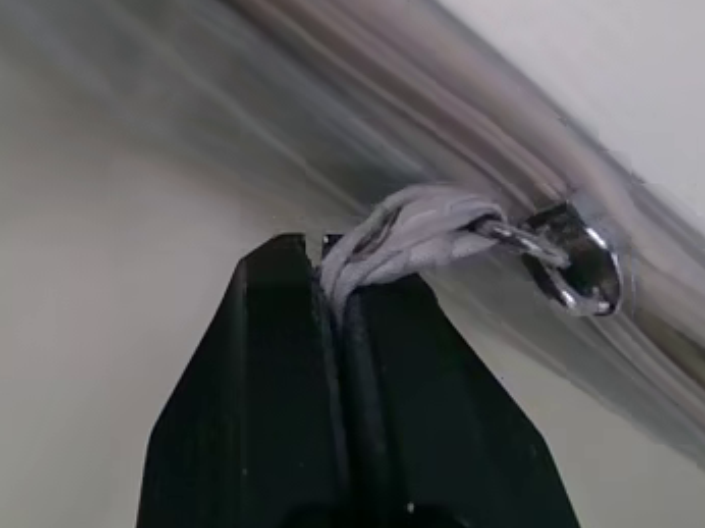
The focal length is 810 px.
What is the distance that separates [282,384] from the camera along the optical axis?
67 millimetres

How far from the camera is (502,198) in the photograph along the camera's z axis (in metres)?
0.087

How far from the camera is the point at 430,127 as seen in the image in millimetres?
85

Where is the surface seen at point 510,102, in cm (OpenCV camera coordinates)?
(1.6, -1.7, 8.5)

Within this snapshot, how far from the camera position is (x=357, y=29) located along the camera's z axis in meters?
0.080

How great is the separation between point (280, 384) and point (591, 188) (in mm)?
39

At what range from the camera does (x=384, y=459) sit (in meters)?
0.064

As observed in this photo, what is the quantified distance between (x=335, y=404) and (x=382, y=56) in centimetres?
3.6

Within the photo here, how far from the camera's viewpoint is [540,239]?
8.2 cm

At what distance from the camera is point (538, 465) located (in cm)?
6.8

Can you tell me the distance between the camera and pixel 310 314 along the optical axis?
2.91 inches

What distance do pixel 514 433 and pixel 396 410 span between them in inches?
0.41

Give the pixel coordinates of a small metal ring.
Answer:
[581,274]

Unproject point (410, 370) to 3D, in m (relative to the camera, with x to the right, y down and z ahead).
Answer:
(0.005, 0.009, 0.070)
